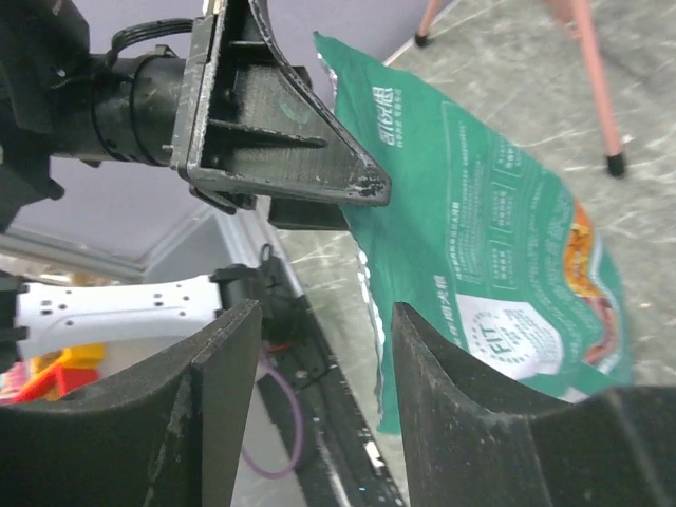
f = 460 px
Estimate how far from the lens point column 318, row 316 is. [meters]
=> 0.641 m
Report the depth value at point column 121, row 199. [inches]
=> 29.2 in
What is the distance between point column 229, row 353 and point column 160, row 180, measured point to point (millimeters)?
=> 702 mm
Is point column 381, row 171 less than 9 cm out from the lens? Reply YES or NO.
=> NO
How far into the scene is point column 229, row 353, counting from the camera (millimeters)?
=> 110 mm
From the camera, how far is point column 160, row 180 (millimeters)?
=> 744 mm
